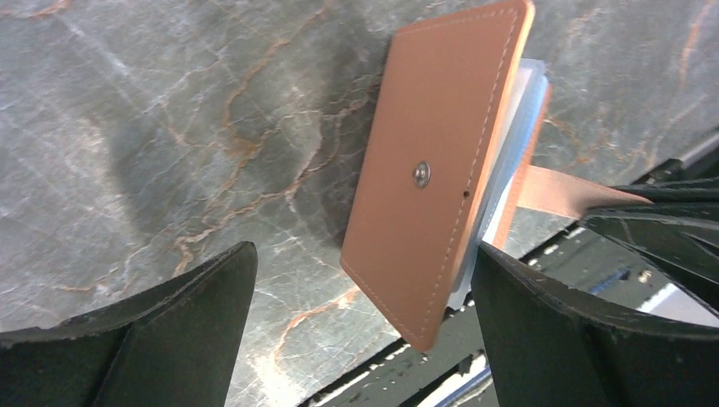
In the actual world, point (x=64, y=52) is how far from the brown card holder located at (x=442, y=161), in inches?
5.1

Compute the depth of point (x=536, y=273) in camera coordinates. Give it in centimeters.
10.7

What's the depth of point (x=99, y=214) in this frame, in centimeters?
13.6

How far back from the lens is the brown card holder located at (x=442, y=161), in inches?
4.8

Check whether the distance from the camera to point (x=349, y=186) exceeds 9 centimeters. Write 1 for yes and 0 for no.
1

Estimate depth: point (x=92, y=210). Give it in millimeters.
135

